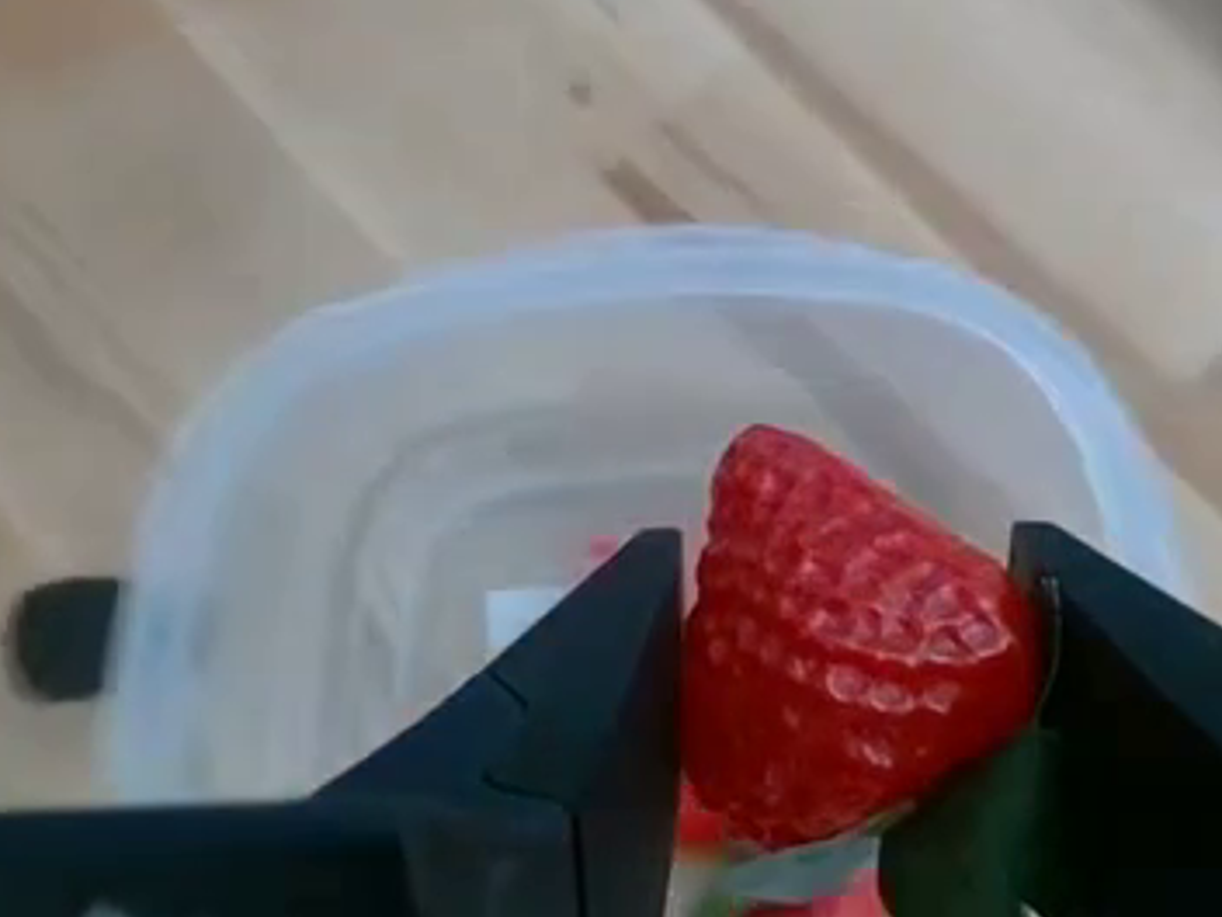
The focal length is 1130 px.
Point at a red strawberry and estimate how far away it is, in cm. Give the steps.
Pixel: (862, 626)
Opposite edges: (827, 837), (892, 495)
Span in pixels = √((892 - 827)² + (837 - 495)²) = 348 px
Actual span ≈ 2.8 cm
Depth = focal length · actual span / span in pixels = 1130 · 2.8 / 348 = 9.1 cm
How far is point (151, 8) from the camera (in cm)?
24.4
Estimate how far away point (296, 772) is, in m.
0.215
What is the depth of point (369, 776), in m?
0.063
